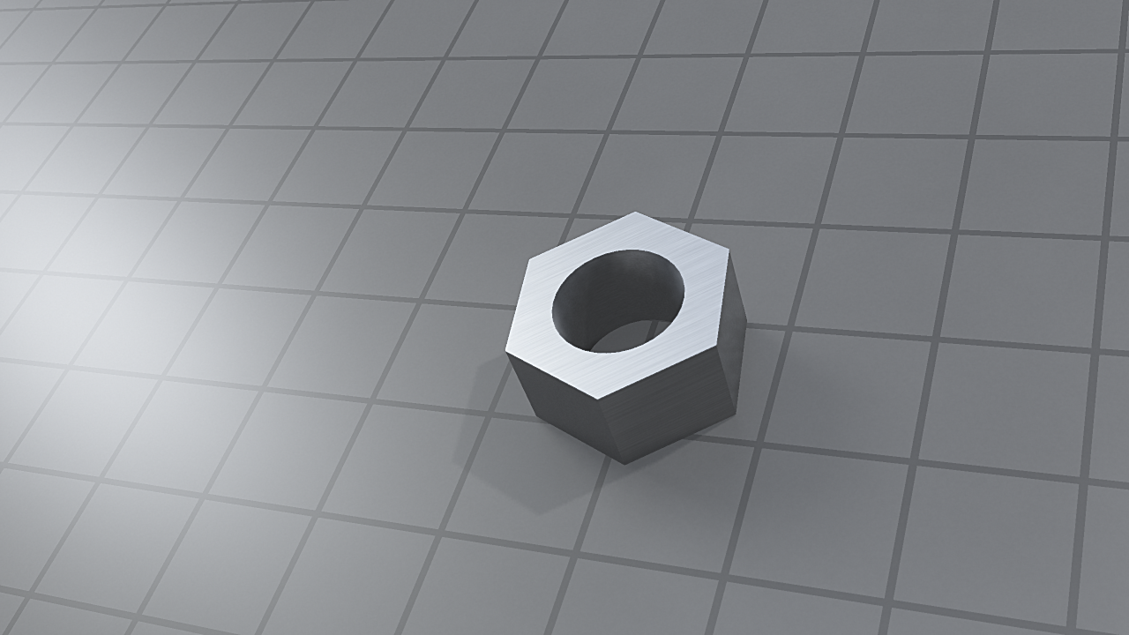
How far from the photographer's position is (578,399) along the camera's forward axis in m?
0.22

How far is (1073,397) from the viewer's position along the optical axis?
0.22 m

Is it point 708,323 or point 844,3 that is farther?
point 844,3

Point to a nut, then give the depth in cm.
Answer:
(615, 295), 24.7 cm

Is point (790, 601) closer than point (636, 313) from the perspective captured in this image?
Yes

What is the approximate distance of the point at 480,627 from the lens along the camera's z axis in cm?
21.8

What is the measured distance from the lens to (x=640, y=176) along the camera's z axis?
0.28m

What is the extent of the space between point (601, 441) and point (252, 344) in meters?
0.09

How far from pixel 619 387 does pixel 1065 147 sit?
0.351 ft

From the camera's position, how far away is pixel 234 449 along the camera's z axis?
260mm

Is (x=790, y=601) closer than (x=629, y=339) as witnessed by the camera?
Yes

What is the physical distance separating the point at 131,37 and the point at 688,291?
22.9 cm

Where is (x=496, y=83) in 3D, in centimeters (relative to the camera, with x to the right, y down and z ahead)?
(-1.7, -5.8, 31.7)

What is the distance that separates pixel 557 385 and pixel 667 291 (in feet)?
0.11

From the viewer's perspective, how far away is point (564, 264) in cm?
24.0

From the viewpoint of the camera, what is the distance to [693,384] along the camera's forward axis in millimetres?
223

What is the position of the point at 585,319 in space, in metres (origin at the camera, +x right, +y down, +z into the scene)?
(0.004, 0.000, 0.247)

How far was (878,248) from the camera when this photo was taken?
0.25 metres
